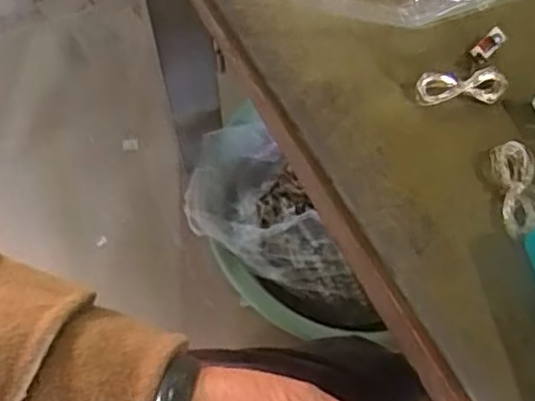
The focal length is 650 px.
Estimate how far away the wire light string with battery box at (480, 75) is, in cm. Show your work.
Edges: (416, 99), (506, 40)
Real span ≈ 6.0 cm
Apparent span = sqrt((506 - 416)^2 + (99 - 40)^2) = 108 px
Distance from the camera = focal length * real span / apparent span = 650 * 6.0 / 108 = 36.1 cm
